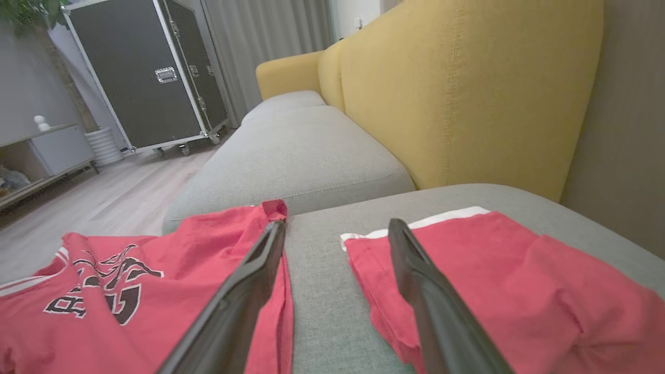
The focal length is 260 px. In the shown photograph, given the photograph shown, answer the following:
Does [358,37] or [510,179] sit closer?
[510,179]

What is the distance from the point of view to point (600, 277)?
153 mm

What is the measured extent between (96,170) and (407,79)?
299.1 cm

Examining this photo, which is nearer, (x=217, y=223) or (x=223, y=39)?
(x=217, y=223)

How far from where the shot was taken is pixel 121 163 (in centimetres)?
257.2

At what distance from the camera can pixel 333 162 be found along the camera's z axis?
0.574 meters

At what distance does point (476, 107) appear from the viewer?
0.428m

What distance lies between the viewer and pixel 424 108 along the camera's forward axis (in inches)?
19.38

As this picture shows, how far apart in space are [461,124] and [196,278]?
464 mm

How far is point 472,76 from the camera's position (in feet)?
1.333

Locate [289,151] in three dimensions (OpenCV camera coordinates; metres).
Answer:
(-0.110, -0.142, 0.654)

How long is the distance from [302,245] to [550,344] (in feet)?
0.737

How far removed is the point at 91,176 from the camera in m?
2.314

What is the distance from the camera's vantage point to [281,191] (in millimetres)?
519

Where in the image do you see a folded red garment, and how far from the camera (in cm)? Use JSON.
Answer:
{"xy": [493, 280], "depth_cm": 16.5}

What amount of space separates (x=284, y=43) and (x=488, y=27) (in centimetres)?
315.2

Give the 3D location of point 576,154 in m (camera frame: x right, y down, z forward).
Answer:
(0.491, -0.108, 0.499)
